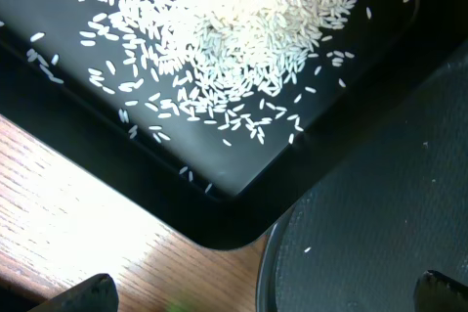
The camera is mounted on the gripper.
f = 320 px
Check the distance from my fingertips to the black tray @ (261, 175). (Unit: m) The black tray @ (261, 175) sits 0.109 m from the gripper's fingertips.
